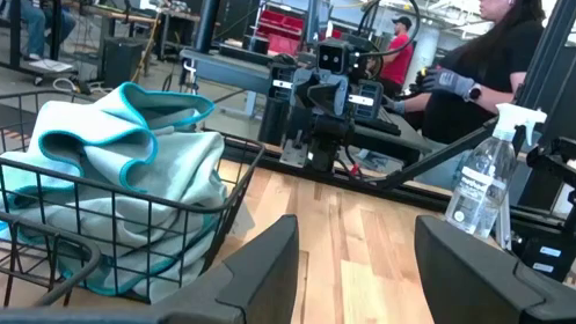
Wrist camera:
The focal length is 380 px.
The spot at pixel x=370, y=289 lies at roughly 17.8 in from the camera.
The z-distance from the camera to the spot at pixel x=1, y=71 is 167.1 in.
Judging by eye, the spot at pixel x=201, y=258 is 14.7 in from the camera.
The 3D distance between the spot at pixel x=447, y=2 and the spot at pixel x=201, y=258 comes to 203.4 in.
Of the pair the spot at pixel x=39, y=14 and the spot at pixel x=403, y=153, the one farther out is the spot at pixel x=39, y=14.
